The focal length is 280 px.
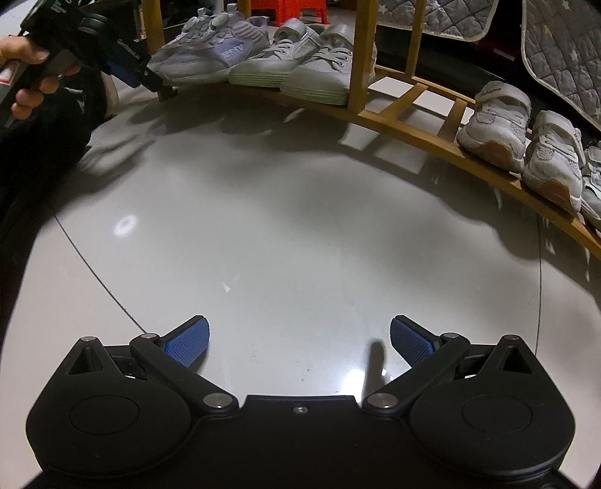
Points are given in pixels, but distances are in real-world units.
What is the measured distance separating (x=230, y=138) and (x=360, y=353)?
0.899 feet

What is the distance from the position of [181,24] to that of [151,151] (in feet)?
3.208

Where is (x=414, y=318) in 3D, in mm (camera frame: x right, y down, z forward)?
(77, 46, 177)

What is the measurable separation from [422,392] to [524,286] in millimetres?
214

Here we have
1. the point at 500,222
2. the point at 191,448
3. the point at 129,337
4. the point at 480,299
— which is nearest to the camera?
the point at 191,448

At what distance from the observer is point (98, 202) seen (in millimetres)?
246

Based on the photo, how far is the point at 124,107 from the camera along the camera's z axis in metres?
0.417

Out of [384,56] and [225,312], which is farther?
[384,56]

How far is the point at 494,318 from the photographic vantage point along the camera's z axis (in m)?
0.175

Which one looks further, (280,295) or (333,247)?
(333,247)

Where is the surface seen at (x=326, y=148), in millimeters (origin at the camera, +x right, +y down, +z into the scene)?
(28, -114, 299)

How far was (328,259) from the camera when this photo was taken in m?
0.206

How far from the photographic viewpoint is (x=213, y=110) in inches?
14.40

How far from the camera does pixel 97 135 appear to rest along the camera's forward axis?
350 millimetres

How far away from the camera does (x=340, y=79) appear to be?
241mm

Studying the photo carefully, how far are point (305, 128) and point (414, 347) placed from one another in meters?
0.295

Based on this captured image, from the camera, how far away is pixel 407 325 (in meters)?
0.112

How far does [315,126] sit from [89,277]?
0.987 ft

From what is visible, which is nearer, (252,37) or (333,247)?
(333,247)

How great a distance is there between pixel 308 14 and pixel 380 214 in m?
1.568

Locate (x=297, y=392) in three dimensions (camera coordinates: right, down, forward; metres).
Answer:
(-0.002, 0.081, 0.148)

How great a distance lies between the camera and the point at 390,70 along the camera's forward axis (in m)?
0.378

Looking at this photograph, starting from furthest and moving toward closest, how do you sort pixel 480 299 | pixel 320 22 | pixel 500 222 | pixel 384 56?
1. pixel 320 22
2. pixel 384 56
3. pixel 500 222
4. pixel 480 299
